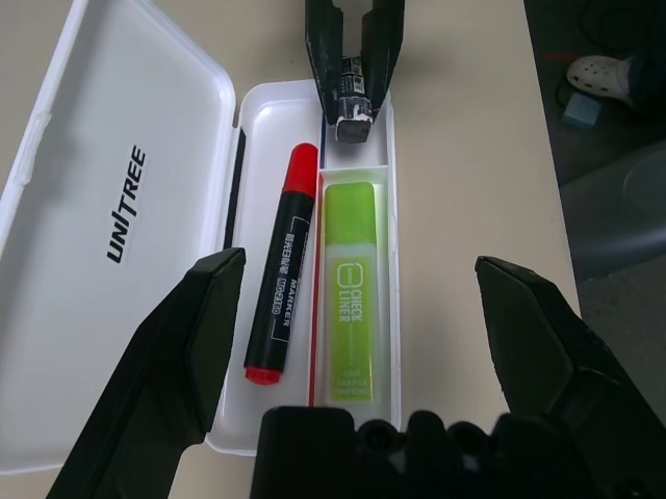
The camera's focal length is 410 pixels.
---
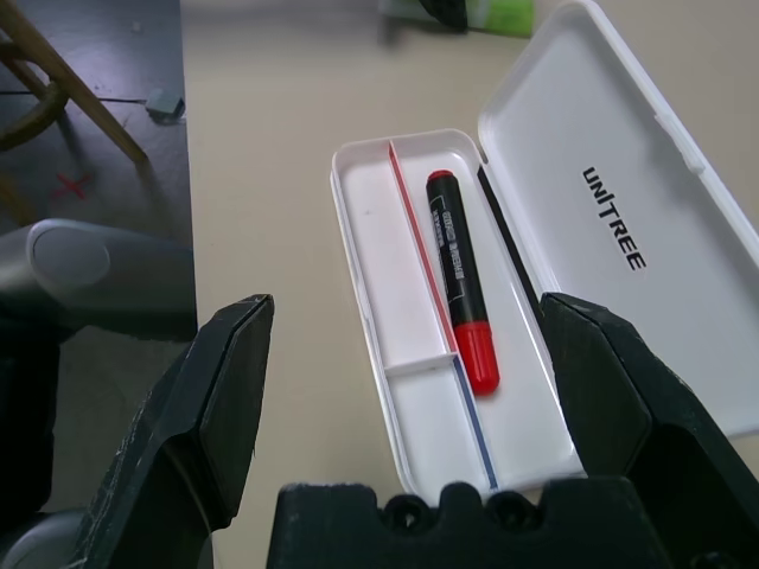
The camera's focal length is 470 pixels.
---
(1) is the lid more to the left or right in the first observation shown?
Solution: left
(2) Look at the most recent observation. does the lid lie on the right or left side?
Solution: right
